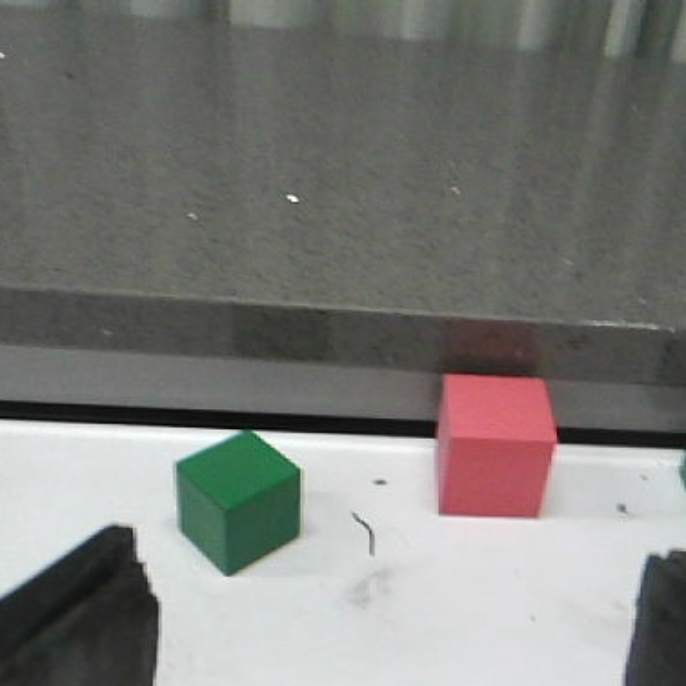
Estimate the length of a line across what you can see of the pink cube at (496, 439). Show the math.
True size ≈ 8.0 cm
Opposite edges: (496, 377), (496, 515)
Size in the image = 515 - 377 = 138 px
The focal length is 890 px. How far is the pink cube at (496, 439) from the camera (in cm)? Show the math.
Depth = focal length · true size / size in the image = 890 · 8.0 / 138 = 51.6 cm
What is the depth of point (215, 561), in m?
0.465
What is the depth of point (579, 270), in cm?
57.9
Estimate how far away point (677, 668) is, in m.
0.102
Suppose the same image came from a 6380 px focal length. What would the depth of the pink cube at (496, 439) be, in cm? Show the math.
Depth = focal length · true size / size in the image = 6380 · 8.0 / 138 = 369.9 cm
